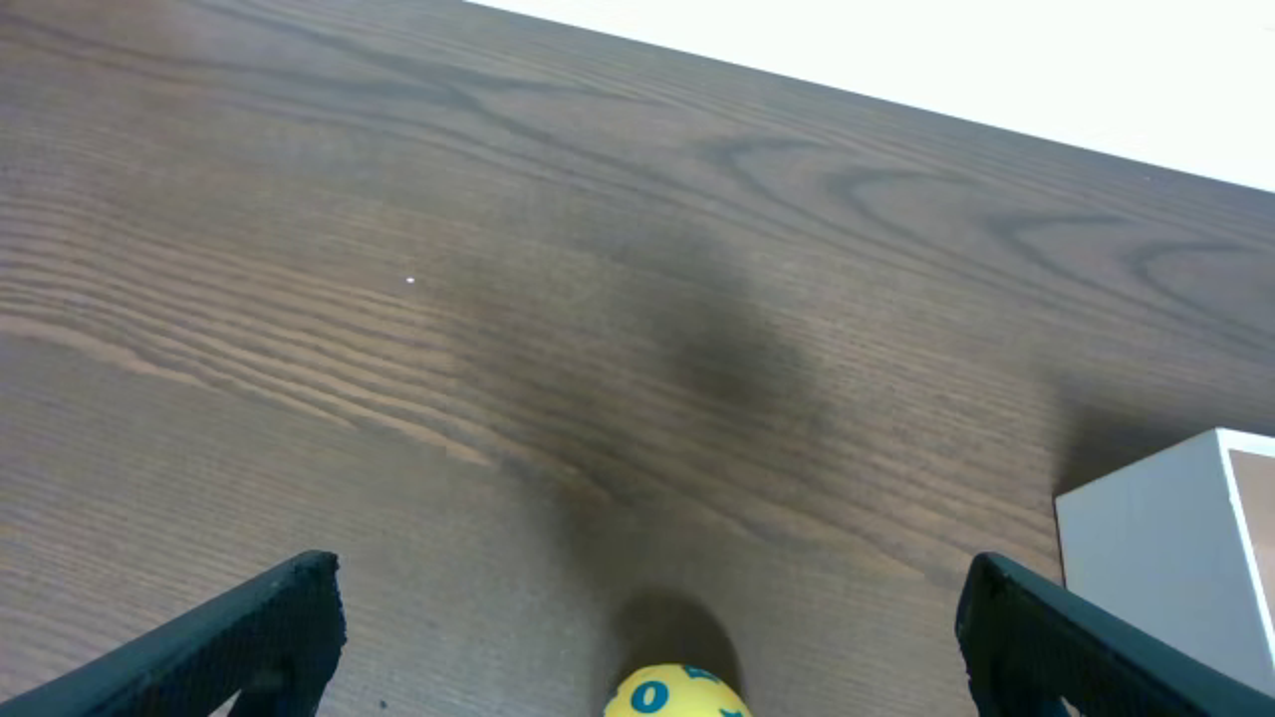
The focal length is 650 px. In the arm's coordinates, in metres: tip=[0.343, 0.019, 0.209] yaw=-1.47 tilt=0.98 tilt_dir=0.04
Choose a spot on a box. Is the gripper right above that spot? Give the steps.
Box: at (1166, 526)
Spot straight below the gripper: (591, 681)
Offset right in the image ≈ 0.240 m
Offset up in the image ≈ 0.058 m
Image right, in the arm's axes = (cos(yaw), sin(yaw)) = (cos(-1.47), sin(-1.47)) = (0.101, -0.995)
Image up, in the arm's axes = (-sin(yaw), cos(yaw)) = (0.995, 0.101)
Move = offset right × image right + offset up × image up = 0.240 × (0.101, -0.995) + 0.058 × (0.995, 0.101) = (0.082, -0.233) m
Goal = tip + move = (0.343, 0.019) + (0.082, -0.233) = (0.425, -0.214) m
Distance to move = √(0.082² + (-0.233)²) = 0.247 m
Lined up (within 0.02 m)? 0.247 ≥ 0.02, so no
